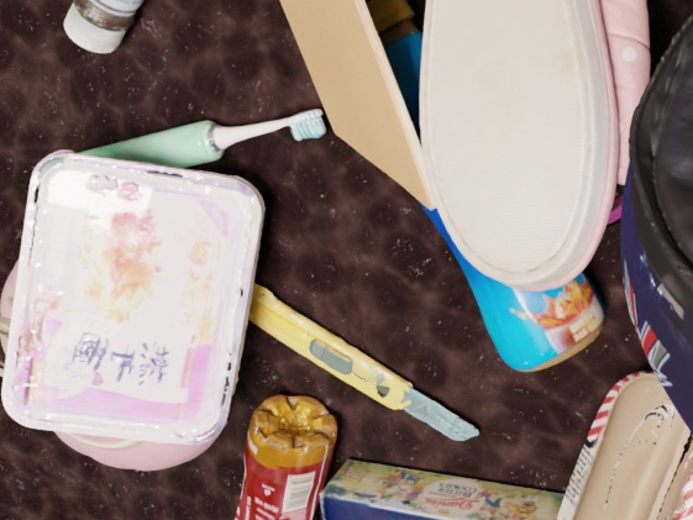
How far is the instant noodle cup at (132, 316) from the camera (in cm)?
70.7
